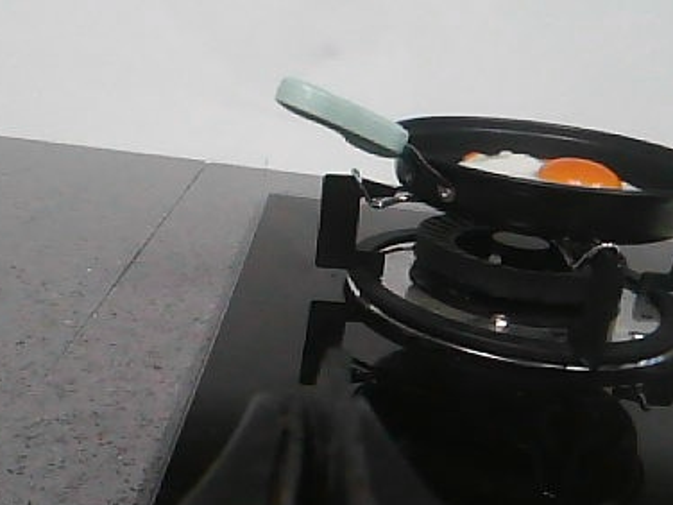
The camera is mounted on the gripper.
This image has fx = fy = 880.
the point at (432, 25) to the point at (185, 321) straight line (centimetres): 38
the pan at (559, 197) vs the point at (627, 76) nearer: pan at (559, 197)
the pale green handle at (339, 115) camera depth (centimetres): 36
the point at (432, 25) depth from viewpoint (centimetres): 70
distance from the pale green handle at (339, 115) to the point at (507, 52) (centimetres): 38
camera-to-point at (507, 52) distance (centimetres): 70
